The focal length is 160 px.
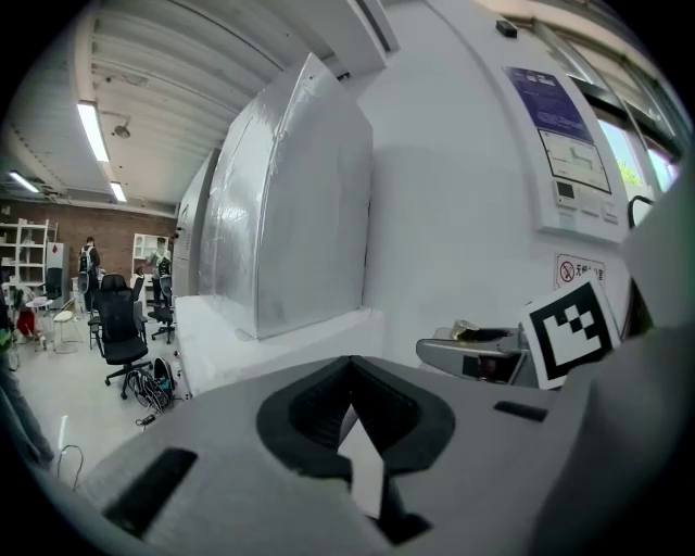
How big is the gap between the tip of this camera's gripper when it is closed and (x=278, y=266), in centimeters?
19.4

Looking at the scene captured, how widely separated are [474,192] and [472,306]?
35.8 cm

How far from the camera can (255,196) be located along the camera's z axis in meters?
0.227

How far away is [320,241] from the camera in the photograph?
1.072 ft

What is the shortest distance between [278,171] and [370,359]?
0.284 m

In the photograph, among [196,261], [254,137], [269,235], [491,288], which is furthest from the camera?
[196,261]

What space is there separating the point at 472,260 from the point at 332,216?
421 mm

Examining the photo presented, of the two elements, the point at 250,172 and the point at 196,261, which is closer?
the point at 250,172

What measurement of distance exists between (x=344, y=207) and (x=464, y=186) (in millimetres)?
406

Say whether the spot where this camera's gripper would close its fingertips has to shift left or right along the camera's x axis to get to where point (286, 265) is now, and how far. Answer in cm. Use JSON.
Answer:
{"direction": "left", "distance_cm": 10.9}

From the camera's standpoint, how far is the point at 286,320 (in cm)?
27.0

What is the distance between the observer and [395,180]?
0.538 meters

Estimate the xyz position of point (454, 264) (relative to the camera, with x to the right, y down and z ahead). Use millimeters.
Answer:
(324, -38, 444)

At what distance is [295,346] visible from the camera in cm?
23.5

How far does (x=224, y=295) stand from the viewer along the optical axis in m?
0.293

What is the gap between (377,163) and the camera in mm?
574

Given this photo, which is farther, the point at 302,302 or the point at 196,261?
the point at 196,261

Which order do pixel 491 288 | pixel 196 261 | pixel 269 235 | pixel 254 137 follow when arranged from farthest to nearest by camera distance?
pixel 196 261
pixel 491 288
pixel 254 137
pixel 269 235

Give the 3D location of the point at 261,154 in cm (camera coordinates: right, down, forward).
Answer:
(-15.2, -21.7, 23.1)

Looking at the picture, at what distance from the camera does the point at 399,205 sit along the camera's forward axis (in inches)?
20.92

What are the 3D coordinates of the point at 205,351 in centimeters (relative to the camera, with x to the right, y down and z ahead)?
(-19.6, 10.3, 17.3)

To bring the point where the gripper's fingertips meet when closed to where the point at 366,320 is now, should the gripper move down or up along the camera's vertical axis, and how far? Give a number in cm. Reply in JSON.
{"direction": "down", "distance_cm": 6.2}

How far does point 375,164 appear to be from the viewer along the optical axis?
0.578 m

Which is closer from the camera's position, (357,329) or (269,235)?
(269,235)

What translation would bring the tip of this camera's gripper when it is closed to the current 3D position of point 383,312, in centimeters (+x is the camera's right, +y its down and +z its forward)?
(11.7, 6.7, 43.2)

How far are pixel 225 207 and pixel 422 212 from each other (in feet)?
1.838

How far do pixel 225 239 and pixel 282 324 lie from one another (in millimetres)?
216
